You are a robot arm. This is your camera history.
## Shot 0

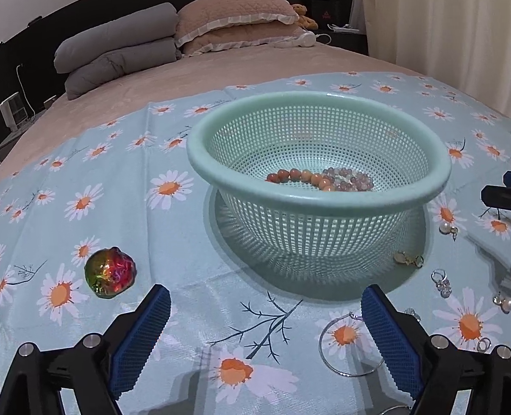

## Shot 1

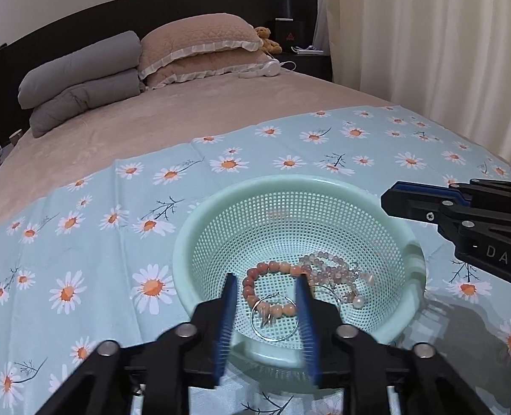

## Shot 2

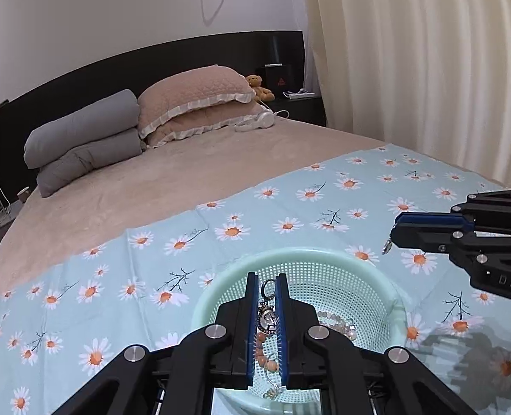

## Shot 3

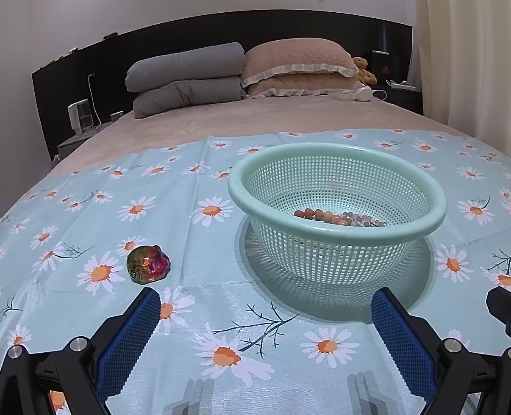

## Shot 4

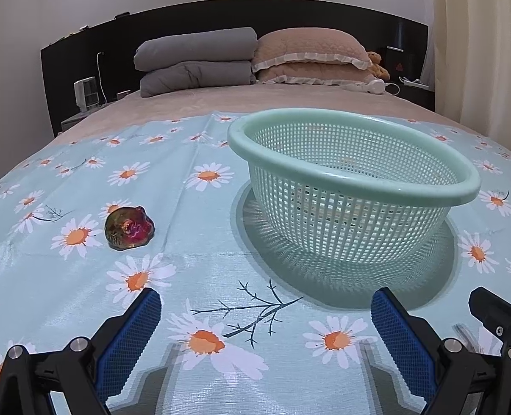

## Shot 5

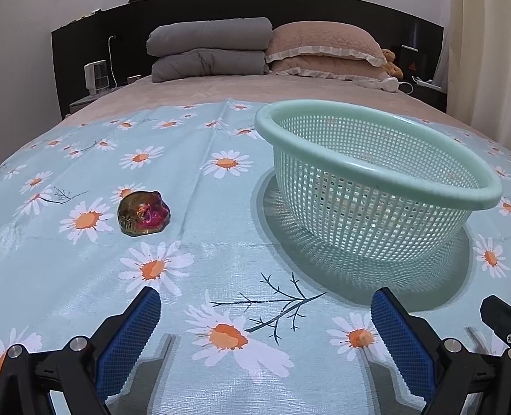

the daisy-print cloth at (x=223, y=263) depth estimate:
17.3cm
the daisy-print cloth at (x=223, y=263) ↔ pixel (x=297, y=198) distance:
6.6cm
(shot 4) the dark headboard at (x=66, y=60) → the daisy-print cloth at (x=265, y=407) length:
223.8cm
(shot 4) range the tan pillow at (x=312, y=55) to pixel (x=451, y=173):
126.3cm
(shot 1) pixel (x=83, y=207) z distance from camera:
38.0cm
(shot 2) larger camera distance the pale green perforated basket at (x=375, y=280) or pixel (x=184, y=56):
Pixel (x=184, y=56)
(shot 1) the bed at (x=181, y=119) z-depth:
66.7cm
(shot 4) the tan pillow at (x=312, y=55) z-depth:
117.6cm
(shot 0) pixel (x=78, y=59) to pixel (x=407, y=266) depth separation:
68.1cm
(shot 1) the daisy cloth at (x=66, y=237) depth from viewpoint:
32.5cm
